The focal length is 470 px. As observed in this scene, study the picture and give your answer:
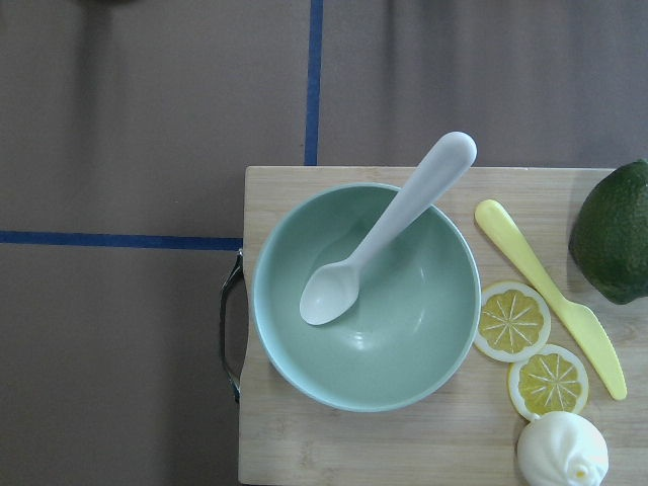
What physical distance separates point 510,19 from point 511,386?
0.28m

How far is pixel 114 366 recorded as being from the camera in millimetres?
370

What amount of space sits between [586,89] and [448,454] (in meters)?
0.30

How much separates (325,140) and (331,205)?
0.09 meters

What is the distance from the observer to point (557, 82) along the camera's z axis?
363mm

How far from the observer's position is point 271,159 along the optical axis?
0.37 metres

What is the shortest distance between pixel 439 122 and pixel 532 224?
10.5 cm

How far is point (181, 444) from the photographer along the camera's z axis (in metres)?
0.36

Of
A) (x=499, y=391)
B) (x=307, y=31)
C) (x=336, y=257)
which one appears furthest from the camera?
(x=307, y=31)

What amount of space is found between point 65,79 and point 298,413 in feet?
1.06

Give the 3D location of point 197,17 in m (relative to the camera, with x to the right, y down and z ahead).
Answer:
(-0.103, -0.181, 0.377)

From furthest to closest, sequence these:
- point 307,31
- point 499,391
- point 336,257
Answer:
point 307,31, point 499,391, point 336,257

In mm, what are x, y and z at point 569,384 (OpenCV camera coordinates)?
(181, 106, 347)

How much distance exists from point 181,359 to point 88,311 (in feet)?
0.28

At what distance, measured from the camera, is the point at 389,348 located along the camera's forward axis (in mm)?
320

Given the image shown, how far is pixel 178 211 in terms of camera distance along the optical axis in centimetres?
37.2

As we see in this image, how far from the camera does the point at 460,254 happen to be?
0.29 metres

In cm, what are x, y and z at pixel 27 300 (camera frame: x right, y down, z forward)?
(-23.9, 4.7, 37.5)

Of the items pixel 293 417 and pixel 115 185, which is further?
pixel 115 185

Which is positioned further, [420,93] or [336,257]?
[420,93]

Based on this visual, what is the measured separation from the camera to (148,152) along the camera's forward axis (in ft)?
1.23

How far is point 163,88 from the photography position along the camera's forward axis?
0.38 metres
